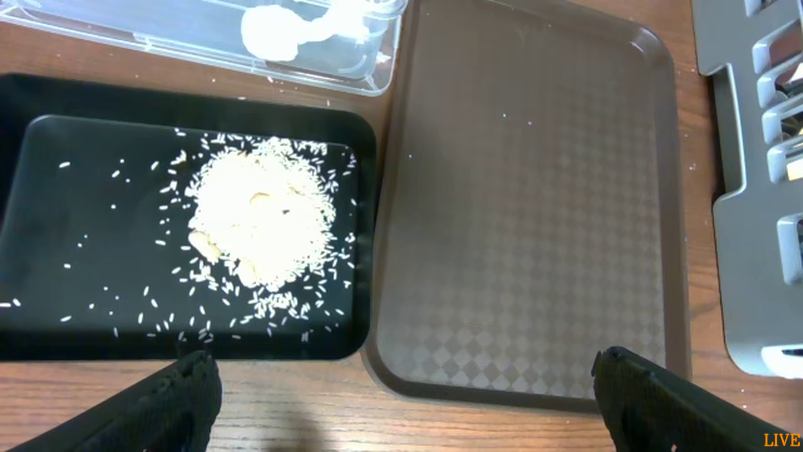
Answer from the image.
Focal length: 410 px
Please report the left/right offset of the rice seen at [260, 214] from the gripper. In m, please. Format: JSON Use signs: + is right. {"right_m": -0.111}
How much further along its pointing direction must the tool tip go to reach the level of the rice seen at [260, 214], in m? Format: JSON {"value_m": 0.215}
